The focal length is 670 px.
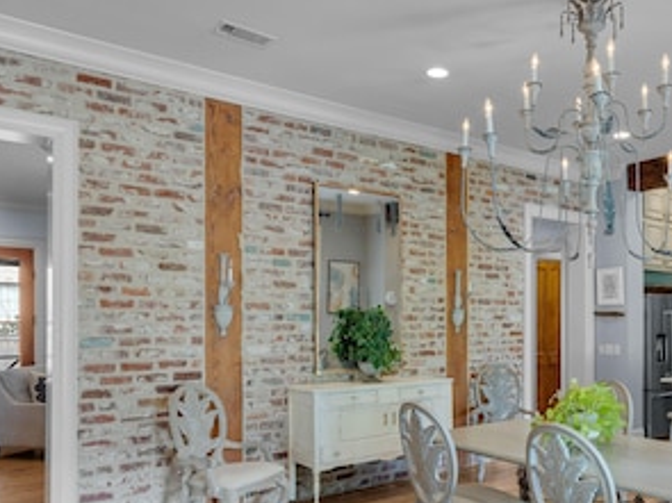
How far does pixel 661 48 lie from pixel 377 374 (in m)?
2.78

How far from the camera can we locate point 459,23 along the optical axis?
3.52 metres

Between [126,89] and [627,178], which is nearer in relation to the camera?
[126,89]

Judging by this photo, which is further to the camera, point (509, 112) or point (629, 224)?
point (629, 224)

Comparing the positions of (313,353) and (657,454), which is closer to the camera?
(657,454)

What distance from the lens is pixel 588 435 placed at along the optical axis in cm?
280

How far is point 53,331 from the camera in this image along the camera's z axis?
4.09m

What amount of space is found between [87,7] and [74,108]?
67 cm

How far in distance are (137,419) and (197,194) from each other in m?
1.41

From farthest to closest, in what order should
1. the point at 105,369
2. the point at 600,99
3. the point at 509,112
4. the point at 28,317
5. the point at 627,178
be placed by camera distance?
the point at 28,317, the point at 627,178, the point at 509,112, the point at 105,369, the point at 600,99

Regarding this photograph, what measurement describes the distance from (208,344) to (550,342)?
4.76 m

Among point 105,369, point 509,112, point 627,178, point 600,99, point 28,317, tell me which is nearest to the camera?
point 600,99

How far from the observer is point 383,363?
4.68 m

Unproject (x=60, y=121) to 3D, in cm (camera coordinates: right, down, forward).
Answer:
(-144, -68, 419)

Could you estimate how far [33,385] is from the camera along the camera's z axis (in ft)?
23.7

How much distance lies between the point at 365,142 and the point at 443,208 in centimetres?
85

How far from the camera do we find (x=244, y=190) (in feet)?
15.4

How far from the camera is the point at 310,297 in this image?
488 centimetres

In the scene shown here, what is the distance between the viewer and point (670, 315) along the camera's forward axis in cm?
622

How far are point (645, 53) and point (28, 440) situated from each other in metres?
6.41

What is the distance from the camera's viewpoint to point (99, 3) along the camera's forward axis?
370 cm

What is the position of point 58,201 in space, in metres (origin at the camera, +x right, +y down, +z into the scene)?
(-1.46, -0.25, 4.16)

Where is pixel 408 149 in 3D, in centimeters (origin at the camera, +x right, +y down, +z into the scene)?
(61, -81, 543)
